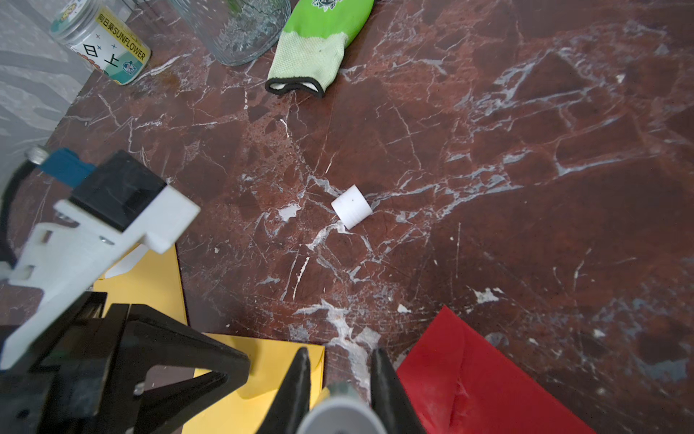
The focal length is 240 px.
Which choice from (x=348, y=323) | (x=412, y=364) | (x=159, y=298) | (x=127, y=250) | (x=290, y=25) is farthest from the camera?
(x=290, y=25)

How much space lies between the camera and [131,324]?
127 millimetres

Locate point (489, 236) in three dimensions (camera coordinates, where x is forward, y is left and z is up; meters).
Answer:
(0.159, -0.098, -0.011)

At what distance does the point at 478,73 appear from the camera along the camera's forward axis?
0.661 feet

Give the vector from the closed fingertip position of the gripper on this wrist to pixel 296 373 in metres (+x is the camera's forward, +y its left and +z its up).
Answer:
(-0.019, 0.014, 0.005)

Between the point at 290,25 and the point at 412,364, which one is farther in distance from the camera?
the point at 290,25

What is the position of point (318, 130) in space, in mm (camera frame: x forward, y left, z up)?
(237, 19, 80)

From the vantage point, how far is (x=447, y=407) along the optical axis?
0.13 meters

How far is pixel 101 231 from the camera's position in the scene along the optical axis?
0.378 ft

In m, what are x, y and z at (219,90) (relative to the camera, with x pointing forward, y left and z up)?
(0.314, 0.153, 0.153)

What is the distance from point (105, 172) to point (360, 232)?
150 mm

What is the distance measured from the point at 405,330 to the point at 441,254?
5.2cm

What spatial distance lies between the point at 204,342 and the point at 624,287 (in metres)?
0.24

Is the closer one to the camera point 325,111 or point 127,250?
point 127,250

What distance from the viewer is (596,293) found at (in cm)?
13.3

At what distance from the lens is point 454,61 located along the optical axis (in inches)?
8.36

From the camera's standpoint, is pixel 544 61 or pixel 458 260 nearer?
pixel 458 260

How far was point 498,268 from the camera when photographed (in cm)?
15.1

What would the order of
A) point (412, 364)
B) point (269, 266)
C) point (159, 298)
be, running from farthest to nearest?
1. point (159, 298)
2. point (269, 266)
3. point (412, 364)

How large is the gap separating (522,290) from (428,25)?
23.3 centimetres

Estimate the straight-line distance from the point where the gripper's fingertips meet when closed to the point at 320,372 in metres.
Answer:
0.08

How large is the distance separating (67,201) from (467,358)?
213 millimetres

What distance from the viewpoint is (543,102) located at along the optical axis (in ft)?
0.58

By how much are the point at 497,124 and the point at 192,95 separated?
1.190 feet

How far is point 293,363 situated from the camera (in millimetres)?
81

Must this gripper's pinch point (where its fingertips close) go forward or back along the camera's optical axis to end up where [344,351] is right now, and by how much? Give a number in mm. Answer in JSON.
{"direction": "forward", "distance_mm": 69}

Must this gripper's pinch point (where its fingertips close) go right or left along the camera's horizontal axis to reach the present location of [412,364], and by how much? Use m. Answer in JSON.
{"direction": "right", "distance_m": 0.044}
